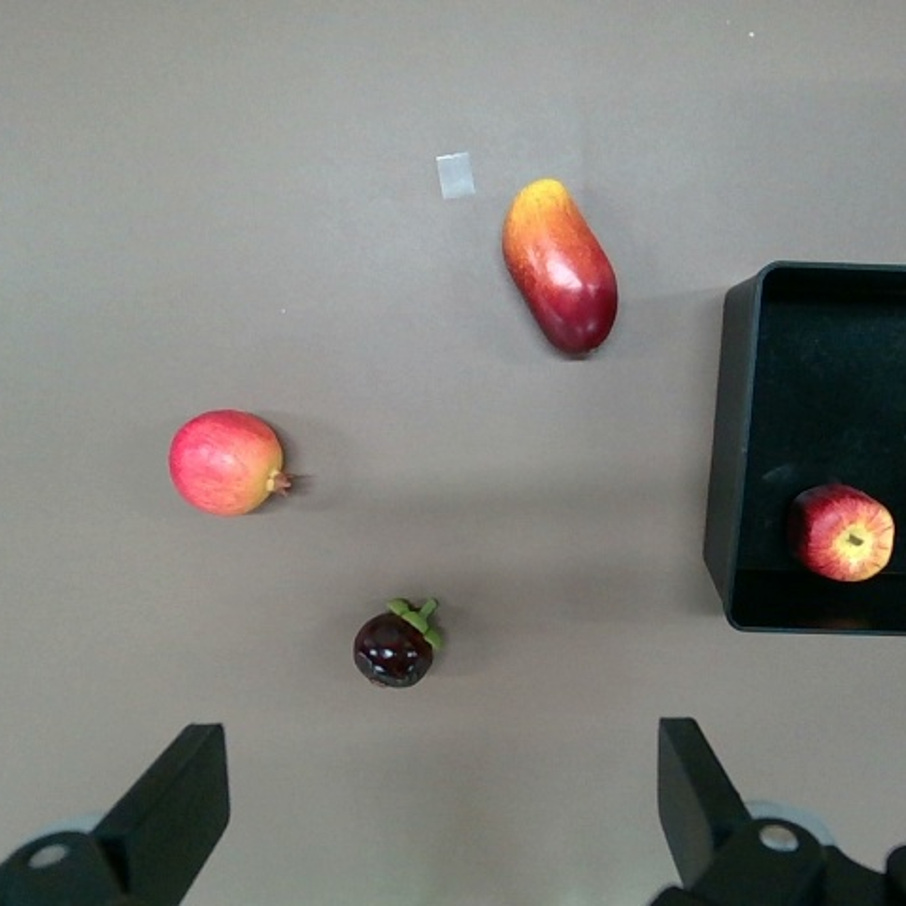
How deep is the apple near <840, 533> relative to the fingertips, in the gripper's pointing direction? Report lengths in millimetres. 347mm
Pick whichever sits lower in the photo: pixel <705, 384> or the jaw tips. The jaw tips
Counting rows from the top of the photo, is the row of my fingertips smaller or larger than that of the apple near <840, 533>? Larger
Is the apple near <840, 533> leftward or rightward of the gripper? Right
